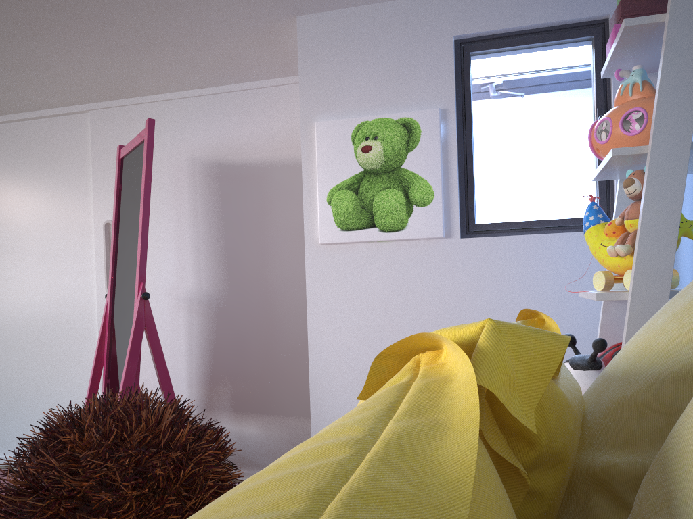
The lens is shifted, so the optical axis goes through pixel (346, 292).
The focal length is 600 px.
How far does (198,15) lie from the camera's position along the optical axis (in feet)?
7.22

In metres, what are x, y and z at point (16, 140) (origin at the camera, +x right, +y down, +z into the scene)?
(-1.65, -0.76, 3.00)

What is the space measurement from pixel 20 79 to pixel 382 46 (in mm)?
1663

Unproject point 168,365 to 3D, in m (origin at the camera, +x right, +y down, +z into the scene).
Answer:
(-0.83, 0.34, 2.77)

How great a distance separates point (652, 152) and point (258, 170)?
1757 millimetres

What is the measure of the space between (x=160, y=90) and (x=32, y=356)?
147 cm

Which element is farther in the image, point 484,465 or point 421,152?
point 421,152

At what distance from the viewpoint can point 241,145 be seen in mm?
2655

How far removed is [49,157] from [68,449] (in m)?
2.95

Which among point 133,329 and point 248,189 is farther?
point 248,189

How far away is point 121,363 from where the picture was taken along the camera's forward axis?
2.32 metres

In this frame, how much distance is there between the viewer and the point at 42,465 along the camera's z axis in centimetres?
40

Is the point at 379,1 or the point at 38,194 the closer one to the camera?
the point at 379,1

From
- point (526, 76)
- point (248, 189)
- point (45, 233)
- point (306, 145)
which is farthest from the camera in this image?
point (45, 233)

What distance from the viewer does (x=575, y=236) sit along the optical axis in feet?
6.39

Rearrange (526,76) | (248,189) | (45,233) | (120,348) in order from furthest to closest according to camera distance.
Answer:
(45,233)
(248,189)
(120,348)
(526,76)

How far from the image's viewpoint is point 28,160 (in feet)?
9.80

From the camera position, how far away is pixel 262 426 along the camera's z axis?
2.65 m

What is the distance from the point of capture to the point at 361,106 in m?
2.13

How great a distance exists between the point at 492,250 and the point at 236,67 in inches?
52.9

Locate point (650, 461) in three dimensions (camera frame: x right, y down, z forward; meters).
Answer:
(0.24, 0.14, 0.48)

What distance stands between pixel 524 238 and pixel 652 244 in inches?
30.3

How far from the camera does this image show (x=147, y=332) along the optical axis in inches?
83.7
